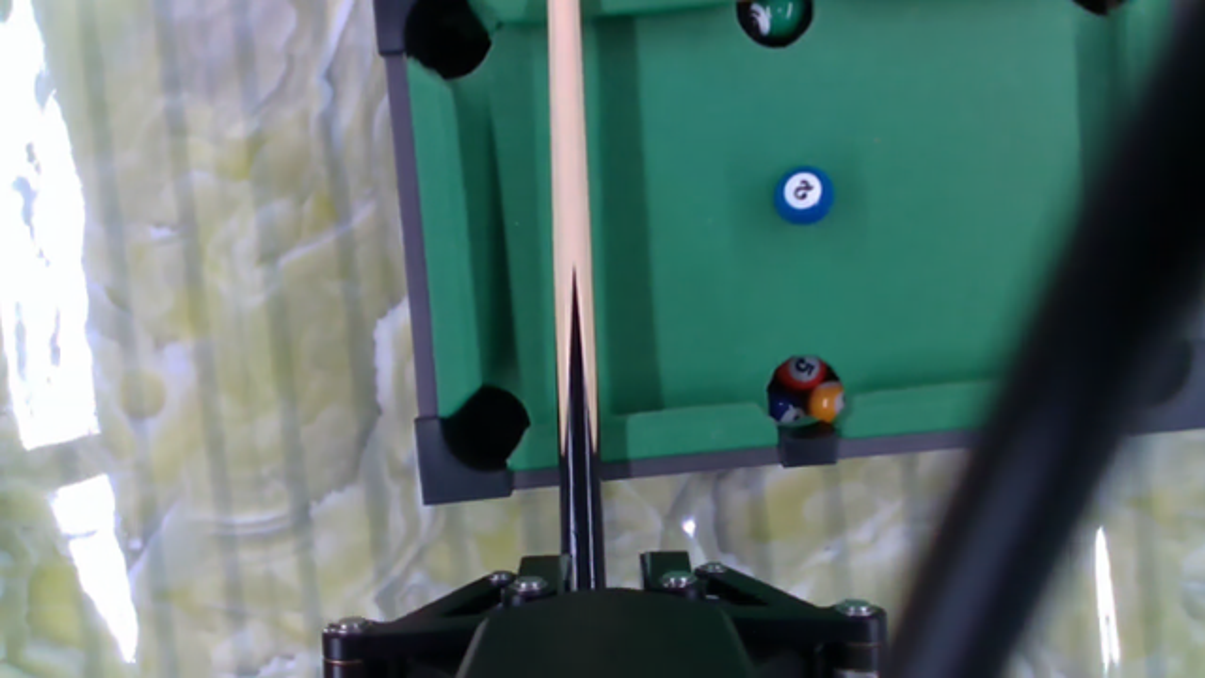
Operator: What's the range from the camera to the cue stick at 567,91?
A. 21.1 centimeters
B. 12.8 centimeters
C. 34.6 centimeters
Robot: C
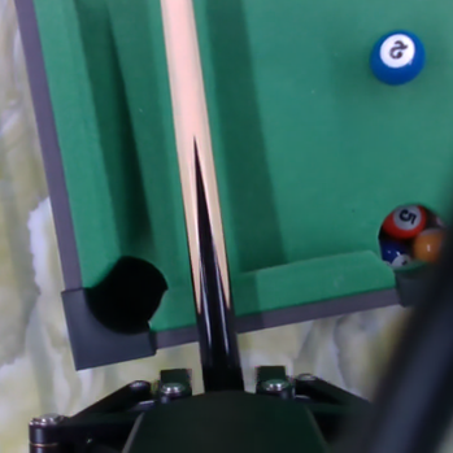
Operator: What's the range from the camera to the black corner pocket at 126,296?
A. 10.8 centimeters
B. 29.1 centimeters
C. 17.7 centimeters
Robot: B
